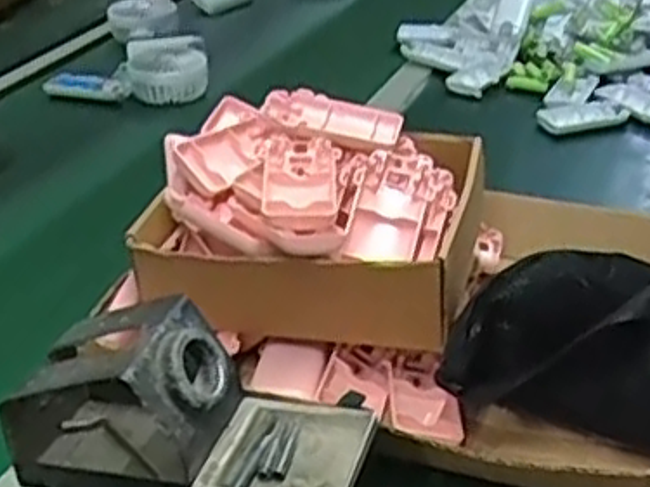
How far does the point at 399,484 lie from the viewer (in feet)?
1.928

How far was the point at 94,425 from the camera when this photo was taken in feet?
1.692

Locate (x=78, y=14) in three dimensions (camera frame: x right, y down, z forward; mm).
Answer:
(-384, -357, 1596)

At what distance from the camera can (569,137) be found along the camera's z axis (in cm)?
107.4

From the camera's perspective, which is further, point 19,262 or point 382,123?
point 19,262

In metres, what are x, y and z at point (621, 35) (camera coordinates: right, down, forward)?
(0.357, -0.250, 1.193)

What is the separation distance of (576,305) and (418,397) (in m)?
0.129

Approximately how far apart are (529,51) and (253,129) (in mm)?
649

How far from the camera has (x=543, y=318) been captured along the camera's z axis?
579 mm

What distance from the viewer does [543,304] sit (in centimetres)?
58.1

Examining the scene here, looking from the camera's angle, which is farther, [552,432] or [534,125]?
[534,125]

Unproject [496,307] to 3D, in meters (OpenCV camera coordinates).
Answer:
(0.103, 0.038, 0.590)

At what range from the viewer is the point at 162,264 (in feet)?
2.137

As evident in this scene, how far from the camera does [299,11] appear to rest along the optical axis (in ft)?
5.418

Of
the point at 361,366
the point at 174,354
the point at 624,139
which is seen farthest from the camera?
the point at 624,139

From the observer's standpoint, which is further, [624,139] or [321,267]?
[624,139]

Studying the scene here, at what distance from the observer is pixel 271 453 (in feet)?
1.555

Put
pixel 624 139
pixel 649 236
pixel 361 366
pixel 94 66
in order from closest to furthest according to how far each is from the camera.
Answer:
pixel 361 366 < pixel 649 236 < pixel 624 139 < pixel 94 66

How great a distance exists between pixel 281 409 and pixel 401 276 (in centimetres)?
14.2

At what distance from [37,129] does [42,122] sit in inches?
0.86

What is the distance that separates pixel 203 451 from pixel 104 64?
912 mm

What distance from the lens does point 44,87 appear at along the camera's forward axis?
1.192 m
